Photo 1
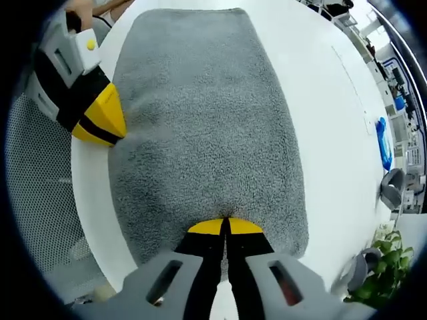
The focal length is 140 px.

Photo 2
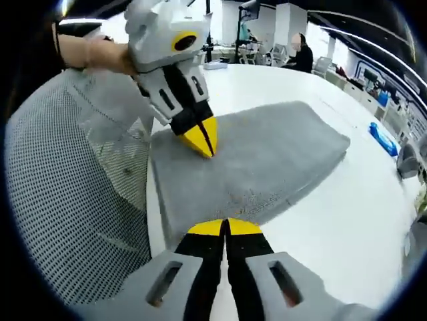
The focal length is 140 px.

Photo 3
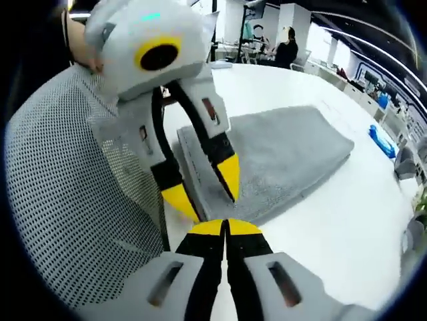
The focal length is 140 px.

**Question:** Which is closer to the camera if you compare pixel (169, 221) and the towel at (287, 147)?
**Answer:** pixel (169, 221)

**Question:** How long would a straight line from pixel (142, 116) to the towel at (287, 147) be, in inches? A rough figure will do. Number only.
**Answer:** 8

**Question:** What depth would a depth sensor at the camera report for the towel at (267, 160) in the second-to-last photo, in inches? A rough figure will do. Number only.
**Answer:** 8

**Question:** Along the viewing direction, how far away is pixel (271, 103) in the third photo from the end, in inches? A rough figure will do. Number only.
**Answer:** 5

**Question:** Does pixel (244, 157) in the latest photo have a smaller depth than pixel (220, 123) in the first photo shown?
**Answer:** no

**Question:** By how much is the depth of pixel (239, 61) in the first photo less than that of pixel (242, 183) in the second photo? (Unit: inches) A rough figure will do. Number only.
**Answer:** 2

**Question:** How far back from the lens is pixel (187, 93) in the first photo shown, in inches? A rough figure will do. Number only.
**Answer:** 5

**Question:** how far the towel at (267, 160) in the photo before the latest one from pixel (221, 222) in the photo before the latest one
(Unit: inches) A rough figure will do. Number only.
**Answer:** 5

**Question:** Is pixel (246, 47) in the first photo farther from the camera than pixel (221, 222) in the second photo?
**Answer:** yes

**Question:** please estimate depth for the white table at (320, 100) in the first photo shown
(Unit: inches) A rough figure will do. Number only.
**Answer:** 6

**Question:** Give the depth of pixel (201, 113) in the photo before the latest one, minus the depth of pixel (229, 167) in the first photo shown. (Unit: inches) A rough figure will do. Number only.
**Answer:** 2

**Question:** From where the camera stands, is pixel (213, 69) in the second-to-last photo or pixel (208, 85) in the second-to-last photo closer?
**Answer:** pixel (208, 85) in the second-to-last photo

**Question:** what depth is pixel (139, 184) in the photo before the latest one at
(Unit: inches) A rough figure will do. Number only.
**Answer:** 6

